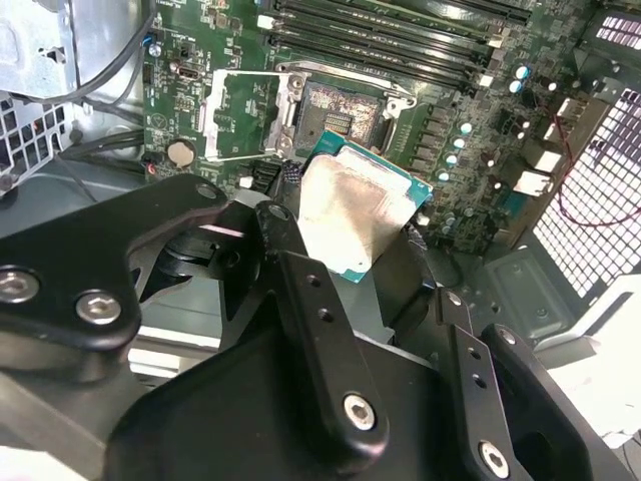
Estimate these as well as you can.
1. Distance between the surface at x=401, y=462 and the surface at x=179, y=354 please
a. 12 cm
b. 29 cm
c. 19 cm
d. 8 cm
c.
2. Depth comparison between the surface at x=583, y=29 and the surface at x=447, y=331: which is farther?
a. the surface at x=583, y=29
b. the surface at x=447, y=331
a.
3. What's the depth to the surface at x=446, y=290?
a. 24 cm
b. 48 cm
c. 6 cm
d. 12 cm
d.
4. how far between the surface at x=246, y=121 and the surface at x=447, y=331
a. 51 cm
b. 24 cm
b.
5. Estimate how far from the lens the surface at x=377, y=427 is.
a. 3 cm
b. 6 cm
b.
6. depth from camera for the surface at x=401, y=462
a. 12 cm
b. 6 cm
b.
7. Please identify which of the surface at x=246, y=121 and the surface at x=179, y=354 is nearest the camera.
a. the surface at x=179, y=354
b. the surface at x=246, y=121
a.
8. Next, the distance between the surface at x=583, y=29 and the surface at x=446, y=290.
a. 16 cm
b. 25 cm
b.
